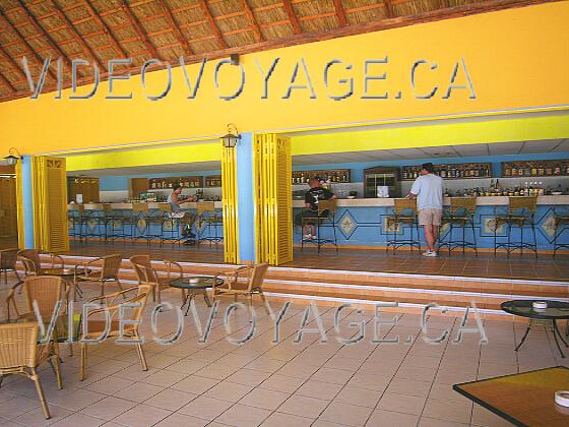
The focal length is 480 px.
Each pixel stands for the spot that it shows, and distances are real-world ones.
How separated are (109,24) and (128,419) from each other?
7473mm

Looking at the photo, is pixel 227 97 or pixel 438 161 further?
pixel 438 161

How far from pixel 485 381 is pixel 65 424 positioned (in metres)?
2.77

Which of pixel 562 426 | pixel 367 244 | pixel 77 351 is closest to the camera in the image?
pixel 562 426

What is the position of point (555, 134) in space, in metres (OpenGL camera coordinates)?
(4.52, 1.32, -8.10)

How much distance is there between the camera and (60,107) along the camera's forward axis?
10.3 metres

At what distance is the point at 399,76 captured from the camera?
22.9ft

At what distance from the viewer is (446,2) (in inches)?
262

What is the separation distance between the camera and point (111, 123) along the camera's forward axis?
9.60 metres

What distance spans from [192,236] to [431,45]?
706 centimetres

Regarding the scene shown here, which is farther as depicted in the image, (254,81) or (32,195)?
(32,195)

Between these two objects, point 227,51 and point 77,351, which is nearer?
point 77,351

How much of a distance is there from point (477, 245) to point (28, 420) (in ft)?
27.2

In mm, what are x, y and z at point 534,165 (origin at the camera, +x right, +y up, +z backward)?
(5141, 992, -9937)

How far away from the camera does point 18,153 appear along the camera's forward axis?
36.0 ft

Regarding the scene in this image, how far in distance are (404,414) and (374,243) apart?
6.89 meters

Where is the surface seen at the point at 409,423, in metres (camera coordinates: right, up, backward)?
(0.84, -1.42, -3.23)

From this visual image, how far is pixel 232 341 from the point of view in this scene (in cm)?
514

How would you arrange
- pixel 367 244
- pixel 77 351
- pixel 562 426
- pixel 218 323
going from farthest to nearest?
pixel 367 244
pixel 218 323
pixel 77 351
pixel 562 426

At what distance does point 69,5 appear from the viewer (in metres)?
8.49

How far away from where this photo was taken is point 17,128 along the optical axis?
10952mm

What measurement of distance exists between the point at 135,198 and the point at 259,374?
1118 centimetres

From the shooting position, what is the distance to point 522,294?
19.8 ft
